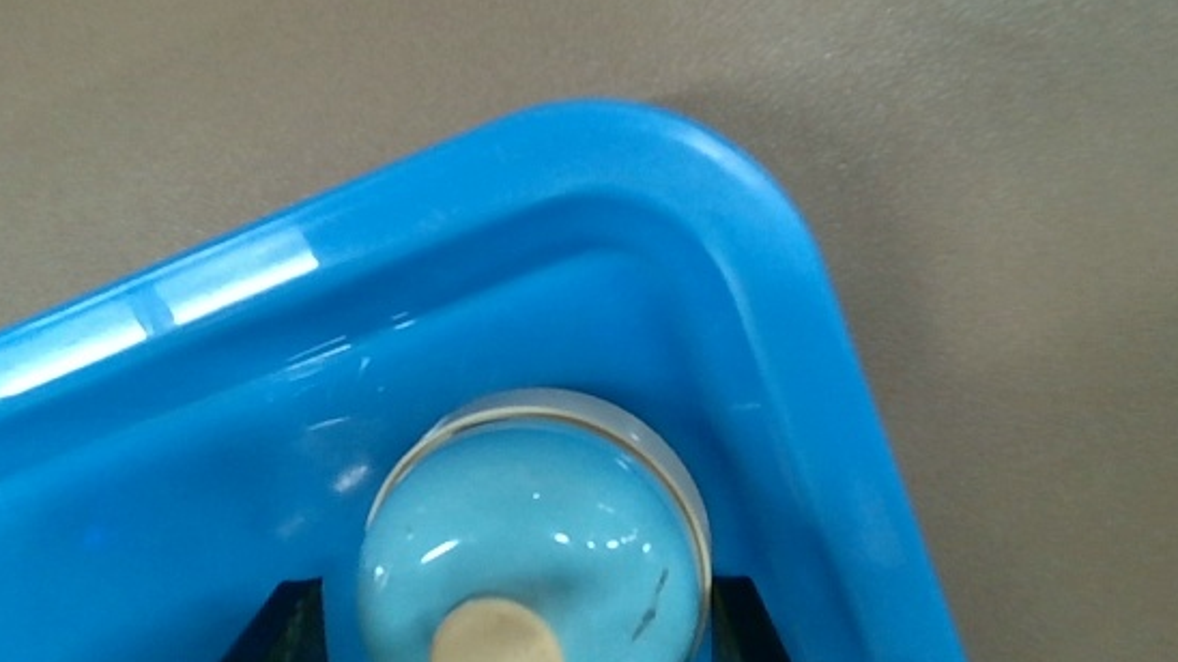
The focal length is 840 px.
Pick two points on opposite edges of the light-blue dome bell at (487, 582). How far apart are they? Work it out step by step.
True size ≈ 5.4 cm
Edge pixels: (360, 582), (710, 582)
Size in pixels = 710 − 360 = 350 px
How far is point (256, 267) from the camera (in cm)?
12.9
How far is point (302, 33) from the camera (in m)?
0.161
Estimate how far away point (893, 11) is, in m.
0.145
